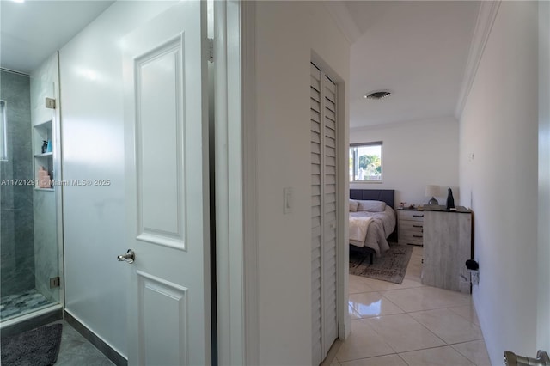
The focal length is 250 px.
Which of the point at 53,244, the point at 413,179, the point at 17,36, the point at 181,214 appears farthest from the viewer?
the point at 413,179

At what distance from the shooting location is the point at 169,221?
3.56 feet

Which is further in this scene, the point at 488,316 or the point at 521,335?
the point at 488,316

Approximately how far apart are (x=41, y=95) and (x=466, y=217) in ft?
14.5

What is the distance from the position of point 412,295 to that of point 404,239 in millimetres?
2502

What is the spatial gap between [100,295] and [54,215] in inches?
36.8

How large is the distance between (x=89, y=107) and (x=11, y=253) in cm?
166

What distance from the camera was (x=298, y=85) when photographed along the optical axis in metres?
1.26

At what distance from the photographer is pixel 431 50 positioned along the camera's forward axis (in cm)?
225

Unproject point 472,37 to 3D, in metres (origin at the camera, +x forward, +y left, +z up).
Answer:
(2.03, -1.62, 1.20)

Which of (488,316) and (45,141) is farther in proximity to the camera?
(45,141)

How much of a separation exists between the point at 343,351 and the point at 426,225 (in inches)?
76.7

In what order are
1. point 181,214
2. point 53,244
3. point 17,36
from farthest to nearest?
point 53,244 > point 17,36 > point 181,214

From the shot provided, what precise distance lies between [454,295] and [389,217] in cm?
203

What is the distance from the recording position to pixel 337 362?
5.73ft

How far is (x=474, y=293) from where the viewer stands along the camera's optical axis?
2559 mm

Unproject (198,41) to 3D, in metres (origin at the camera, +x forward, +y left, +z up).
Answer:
(0.96, 0.29, 0.55)

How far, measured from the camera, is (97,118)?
5.52 feet

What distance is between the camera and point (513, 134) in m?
1.23

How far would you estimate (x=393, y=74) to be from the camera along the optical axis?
2.76 meters

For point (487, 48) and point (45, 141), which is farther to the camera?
point (45, 141)

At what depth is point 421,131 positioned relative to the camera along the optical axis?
16.6ft

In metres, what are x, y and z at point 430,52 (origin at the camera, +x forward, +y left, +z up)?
(2.30, -1.45, 1.21)
